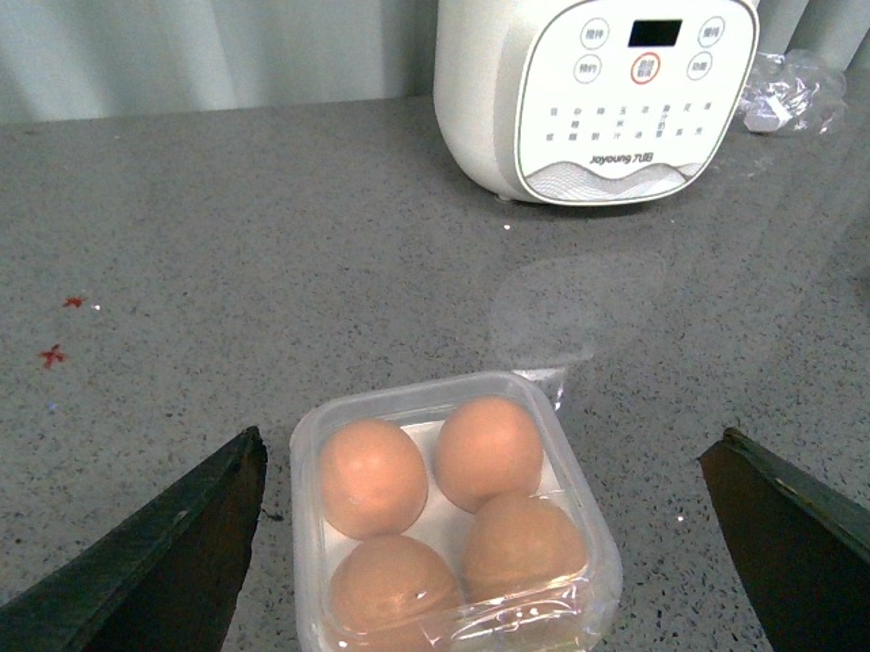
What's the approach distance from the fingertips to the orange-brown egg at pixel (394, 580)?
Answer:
approx. 1.9 cm
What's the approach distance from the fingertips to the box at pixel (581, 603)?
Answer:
approx. 1.7 cm
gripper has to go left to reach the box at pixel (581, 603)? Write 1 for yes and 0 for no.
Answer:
0
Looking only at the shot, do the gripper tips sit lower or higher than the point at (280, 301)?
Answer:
lower
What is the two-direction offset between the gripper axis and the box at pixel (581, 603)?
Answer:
3.3 cm to the right; 7.4 cm down
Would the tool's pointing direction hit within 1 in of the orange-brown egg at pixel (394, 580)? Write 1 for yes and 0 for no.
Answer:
0
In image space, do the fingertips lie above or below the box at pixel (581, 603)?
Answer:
above
